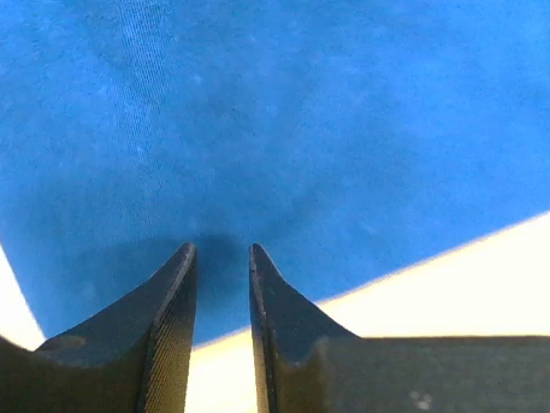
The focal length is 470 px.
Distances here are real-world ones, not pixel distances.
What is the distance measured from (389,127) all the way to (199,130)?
6.7cm

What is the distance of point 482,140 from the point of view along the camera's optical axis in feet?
0.595

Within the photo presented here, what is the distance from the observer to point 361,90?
161 millimetres

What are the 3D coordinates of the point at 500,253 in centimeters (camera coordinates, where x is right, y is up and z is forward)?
(10.2, -2.1, 22.1)

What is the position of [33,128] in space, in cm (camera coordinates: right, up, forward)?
(-7.3, 2.3, 13.5)

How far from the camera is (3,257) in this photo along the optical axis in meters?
0.149

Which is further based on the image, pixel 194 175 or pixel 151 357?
pixel 194 175

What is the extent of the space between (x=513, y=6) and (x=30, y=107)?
165mm

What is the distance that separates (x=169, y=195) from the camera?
15.3 centimetres

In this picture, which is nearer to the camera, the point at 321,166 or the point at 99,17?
the point at 99,17

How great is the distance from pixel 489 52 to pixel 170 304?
145 millimetres

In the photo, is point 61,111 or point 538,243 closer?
point 61,111

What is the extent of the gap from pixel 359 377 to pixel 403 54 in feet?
0.489

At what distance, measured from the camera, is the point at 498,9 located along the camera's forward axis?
16.7 centimetres

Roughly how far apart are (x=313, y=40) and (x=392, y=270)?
93 mm

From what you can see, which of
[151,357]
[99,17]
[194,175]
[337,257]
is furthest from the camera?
[337,257]

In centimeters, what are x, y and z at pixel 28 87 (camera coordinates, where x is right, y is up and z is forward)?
(-7.2, 3.5, 13.2)

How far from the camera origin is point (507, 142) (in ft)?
0.609

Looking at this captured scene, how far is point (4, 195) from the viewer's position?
140 millimetres

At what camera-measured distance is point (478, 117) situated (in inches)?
7.00

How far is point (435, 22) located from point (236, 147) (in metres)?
0.080

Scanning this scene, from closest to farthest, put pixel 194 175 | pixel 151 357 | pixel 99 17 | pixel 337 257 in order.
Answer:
pixel 151 357, pixel 99 17, pixel 194 175, pixel 337 257

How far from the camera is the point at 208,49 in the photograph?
142mm
